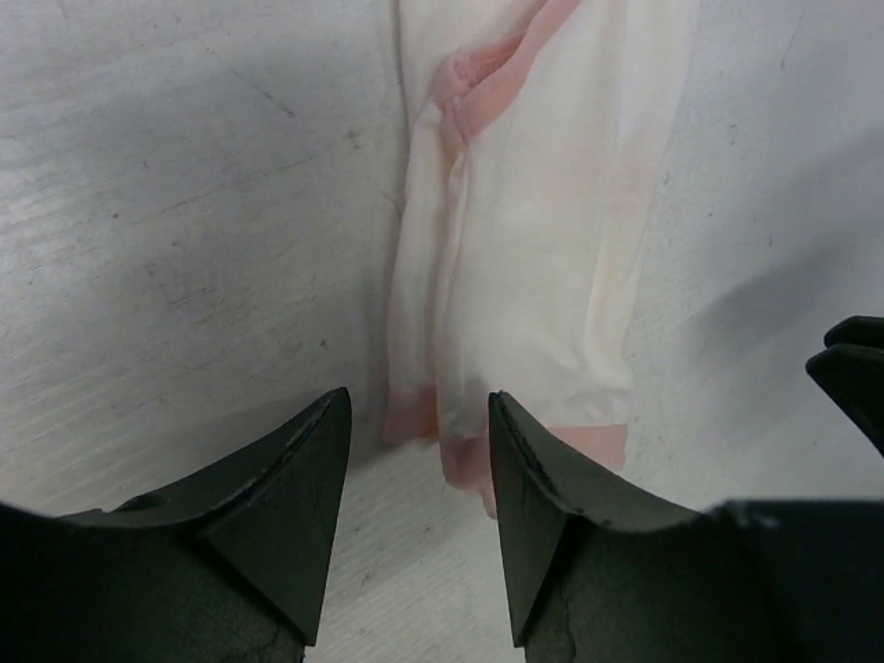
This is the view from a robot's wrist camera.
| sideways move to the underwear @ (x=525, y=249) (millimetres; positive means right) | 30 |
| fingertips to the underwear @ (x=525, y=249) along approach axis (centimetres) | 4.3 |
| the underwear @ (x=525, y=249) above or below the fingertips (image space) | above |
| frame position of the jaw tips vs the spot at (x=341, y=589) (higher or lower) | higher |
